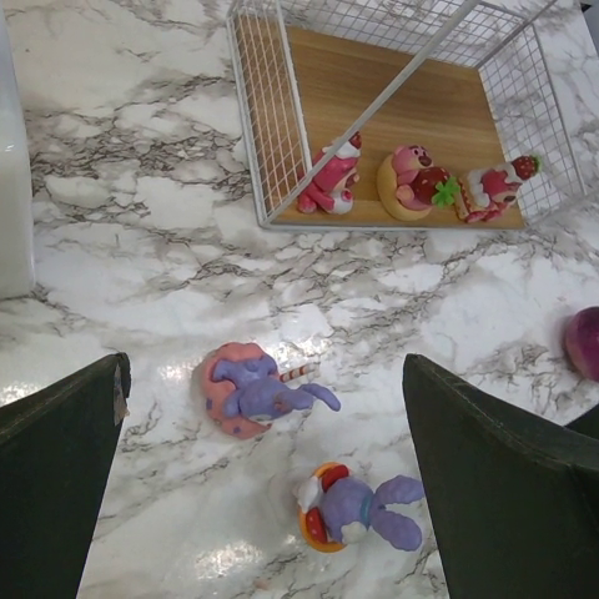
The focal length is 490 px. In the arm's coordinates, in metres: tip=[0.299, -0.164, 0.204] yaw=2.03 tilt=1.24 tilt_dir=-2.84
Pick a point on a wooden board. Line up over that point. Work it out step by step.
Wooden board: pixel (438, 111)
Going straight down, the gripper lands at: (150, 422)
Gap right in the image ≈ 0.254 m
Gap up in the image ≈ 0.316 m
Image right, in the arm's axes = (cos(yaw), sin(yaw)) = (cos(2.03), sin(2.03)) = (-0.443, 0.896)
Image up, in the arm's axes = (-sin(yaw), cos(yaw)) = (-0.896, -0.443)
Move = gap right · image right + gap up · image up = 0.254 · (-0.443, 0.896) + 0.316 · (-0.896, -0.443) = (-0.396, 0.088) m
Target = tip + move = (0.299, -0.164) + (-0.396, 0.088) = (-0.097, -0.076) m
Length of the move = √((-0.396)² + 0.088²) = 0.406 m
Lined up before moving (within 0.02 m)? 0.406 ≥ 0.02, so no
